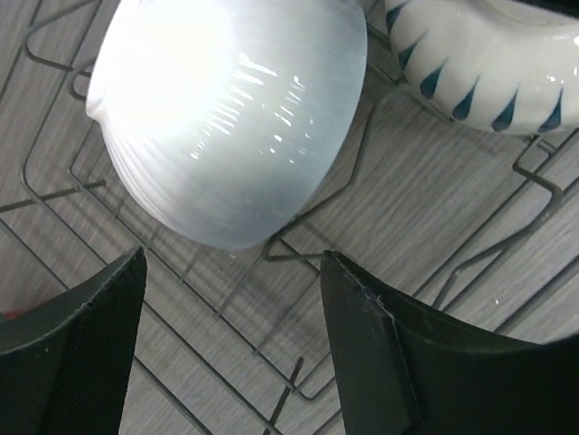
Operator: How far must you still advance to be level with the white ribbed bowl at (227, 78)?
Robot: The white ribbed bowl at (227, 78) is 1.1 inches ahead.
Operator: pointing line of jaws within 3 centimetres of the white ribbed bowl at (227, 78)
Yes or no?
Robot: no
